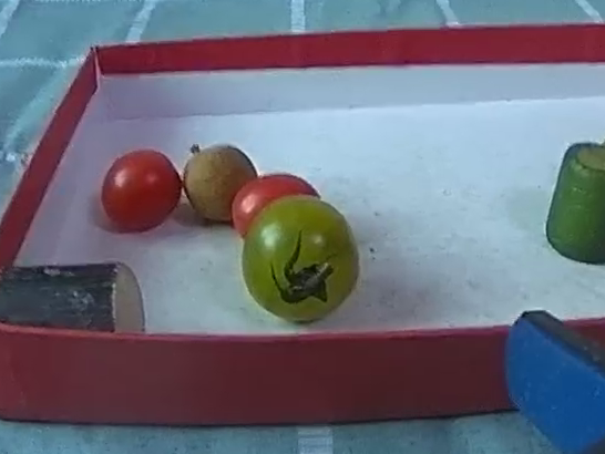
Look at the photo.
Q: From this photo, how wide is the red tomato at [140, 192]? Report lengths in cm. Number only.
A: 2.7
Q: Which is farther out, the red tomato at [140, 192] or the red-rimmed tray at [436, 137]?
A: red-rimmed tray
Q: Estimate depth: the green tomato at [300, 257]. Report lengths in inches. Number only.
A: 8.6
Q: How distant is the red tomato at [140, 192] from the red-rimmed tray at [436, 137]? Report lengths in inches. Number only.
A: 5.0
